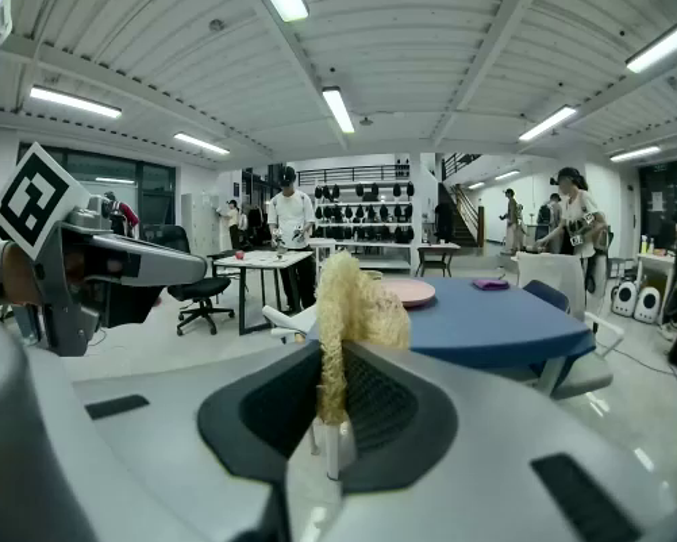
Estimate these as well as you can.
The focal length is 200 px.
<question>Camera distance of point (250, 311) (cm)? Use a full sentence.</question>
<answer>Measured from the camera, point (250, 311) is 233.5 cm away.</answer>
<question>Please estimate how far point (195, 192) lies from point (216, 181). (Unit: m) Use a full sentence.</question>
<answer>Between point (195, 192) and point (216, 181), the distance is 0.808 m.</answer>
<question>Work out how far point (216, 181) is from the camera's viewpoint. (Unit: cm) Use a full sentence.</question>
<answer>In camera coordinates, point (216, 181) has a depth of 484.7 cm.</answer>
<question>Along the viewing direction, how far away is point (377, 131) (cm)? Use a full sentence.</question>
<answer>Point (377, 131) appears at a camera distance of 335.4 cm.</answer>
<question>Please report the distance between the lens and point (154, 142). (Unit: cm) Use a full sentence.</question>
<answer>Point (154, 142) lies at roughly 280.6 cm from the camera.</answer>
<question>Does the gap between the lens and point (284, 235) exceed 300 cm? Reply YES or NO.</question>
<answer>NO</answer>
